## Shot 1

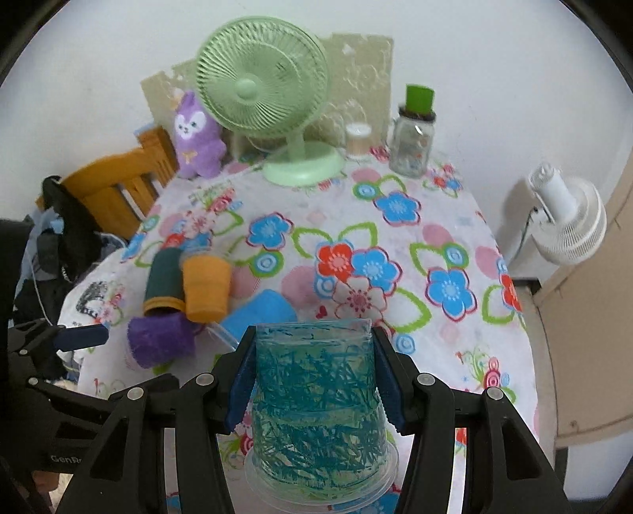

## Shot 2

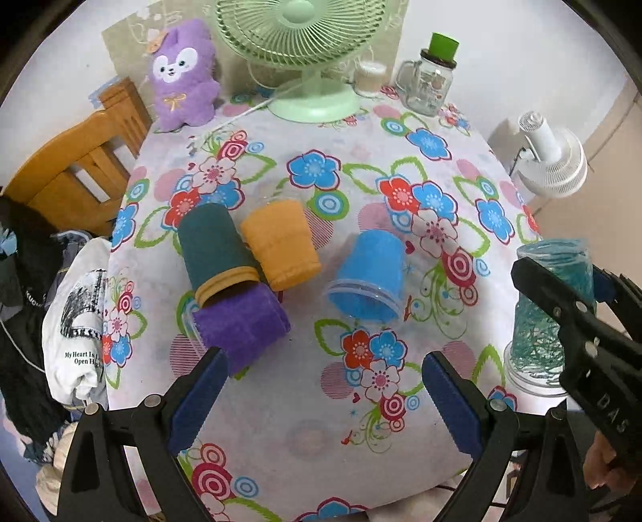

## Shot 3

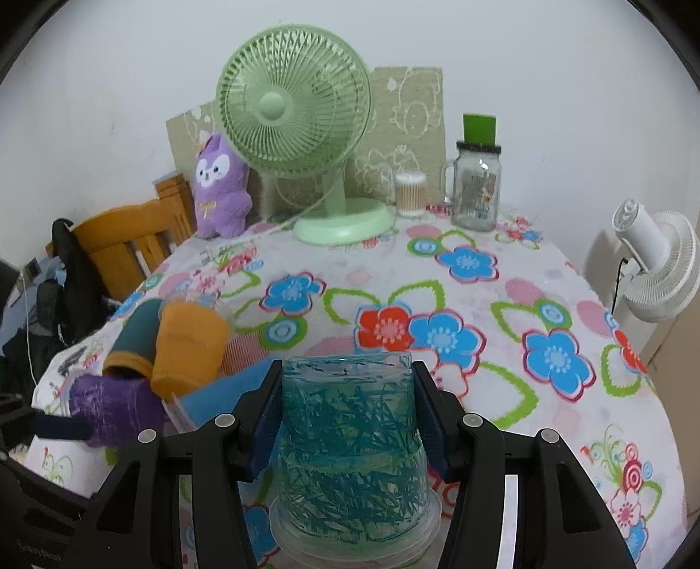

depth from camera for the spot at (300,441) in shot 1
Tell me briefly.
Roughly 74 millimeters from the viewpoint.
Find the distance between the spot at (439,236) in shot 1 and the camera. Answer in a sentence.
It's about 354 millimeters away.
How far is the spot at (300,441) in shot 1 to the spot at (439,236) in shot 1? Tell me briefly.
Around 367 millimeters.
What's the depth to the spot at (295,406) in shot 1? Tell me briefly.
About 81 millimeters from the camera.
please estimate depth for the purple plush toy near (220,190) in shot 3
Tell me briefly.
Roughly 449 millimeters.
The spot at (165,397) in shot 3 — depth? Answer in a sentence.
I'd say 170 millimeters.
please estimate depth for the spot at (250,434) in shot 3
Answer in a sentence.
The camera is 65 millimeters from the spot at (250,434) in shot 3.
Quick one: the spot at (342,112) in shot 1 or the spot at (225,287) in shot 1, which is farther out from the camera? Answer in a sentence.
The spot at (342,112) in shot 1 is the more distant one.
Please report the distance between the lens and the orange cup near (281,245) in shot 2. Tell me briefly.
Roughly 216 millimeters.
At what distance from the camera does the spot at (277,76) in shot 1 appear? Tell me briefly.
Close to 243 millimeters.
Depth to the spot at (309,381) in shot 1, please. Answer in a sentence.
It's roughly 84 millimeters from the lens.
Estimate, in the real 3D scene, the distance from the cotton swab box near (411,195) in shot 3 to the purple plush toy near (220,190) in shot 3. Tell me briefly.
Just about 348 millimeters.
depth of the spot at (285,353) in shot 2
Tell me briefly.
About 238 millimeters.
